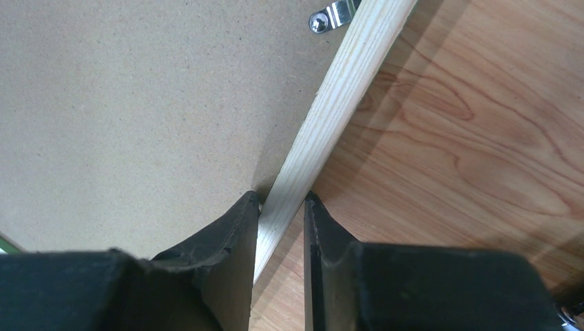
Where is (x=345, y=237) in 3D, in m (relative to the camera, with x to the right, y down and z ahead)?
(0.017, 0.022, 0.089)

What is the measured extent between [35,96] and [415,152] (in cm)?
22.2

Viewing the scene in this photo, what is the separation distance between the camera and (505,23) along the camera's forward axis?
0.312 feet

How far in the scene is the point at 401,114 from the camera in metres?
0.12

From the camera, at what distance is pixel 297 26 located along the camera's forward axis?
0.363 ft

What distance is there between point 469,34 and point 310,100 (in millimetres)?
60

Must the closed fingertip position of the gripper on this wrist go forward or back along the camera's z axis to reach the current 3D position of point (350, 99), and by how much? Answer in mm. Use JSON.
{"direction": "back", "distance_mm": 36}

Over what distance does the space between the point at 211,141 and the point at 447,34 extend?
4.35 inches

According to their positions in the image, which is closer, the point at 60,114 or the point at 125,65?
the point at 125,65

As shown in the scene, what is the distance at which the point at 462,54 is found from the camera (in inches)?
4.04

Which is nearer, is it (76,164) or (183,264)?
(183,264)

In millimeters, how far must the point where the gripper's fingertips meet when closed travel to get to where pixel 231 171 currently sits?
28

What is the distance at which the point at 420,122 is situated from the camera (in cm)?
11.7

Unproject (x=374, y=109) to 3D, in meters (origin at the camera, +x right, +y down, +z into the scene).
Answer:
(0.035, -0.022, 0.121)

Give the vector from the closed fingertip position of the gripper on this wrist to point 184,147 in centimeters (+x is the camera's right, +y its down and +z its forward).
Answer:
(-4.9, -2.7, 0.6)

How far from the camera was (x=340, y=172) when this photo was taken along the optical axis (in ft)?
0.46

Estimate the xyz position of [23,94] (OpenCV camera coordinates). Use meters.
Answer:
(-0.168, -0.044, 0.185)

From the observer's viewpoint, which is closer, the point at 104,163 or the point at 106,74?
the point at 106,74

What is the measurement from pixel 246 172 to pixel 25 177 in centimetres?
20.3

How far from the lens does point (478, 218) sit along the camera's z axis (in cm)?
12.5

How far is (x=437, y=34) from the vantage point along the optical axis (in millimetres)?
103

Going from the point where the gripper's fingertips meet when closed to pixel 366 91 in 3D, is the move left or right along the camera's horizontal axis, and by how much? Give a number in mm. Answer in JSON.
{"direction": "right", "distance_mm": 37}

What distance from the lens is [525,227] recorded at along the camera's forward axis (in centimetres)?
11.9

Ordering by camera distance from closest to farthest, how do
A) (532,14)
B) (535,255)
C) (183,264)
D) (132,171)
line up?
(183,264) → (532,14) → (535,255) → (132,171)

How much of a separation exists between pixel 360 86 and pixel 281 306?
155 mm

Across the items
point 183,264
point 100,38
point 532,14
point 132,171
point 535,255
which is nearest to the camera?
point 183,264
